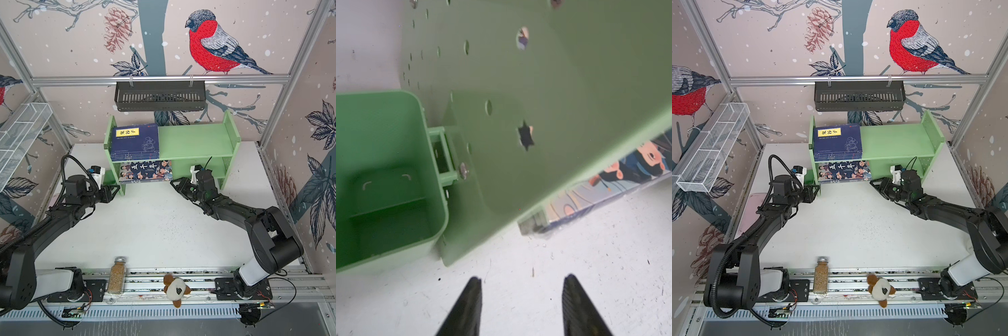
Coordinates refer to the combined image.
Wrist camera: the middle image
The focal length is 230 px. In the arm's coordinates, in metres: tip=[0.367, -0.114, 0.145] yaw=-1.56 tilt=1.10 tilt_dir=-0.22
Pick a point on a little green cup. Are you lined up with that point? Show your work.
Little green cup: at (367, 183)
Where the gripper would land if lowered straight down: (455, 303)
Gap right in the picture ≈ -0.092 m
Gap up in the picture ≈ 0.083 m
Picture right, in the arm's axes = (cos(yaw), sin(yaw)) = (cos(-1.56), sin(-1.56)) = (0.011, -1.000)
Picture up, in the arm's axes = (-sin(yaw), cos(yaw)) = (1.000, 0.011)
Move = gap right × picture right + gap up × picture up = -0.092 × (0.011, -1.000) + 0.083 × (1.000, 0.011) = (0.082, 0.093) m
New position = tip + move = (0.367, -0.114) + (0.082, 0.093) = (0.449, -0.021) m
Length of the move = √(0.082² + 0.093²) = 0.124 m
Lined up (within 0.02 m)? 0.124 ≥ 0.02, so no
